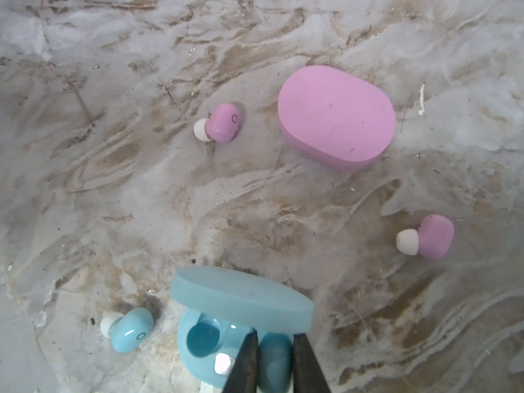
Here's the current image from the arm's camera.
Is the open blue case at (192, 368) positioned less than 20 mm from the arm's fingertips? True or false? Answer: false
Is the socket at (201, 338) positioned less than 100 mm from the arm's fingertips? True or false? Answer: true
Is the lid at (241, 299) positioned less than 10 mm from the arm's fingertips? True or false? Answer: false
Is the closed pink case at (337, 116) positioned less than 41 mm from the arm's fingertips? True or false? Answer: false
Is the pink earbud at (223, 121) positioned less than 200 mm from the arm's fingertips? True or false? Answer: true
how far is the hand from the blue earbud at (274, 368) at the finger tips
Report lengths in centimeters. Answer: approx. 1.1 cm
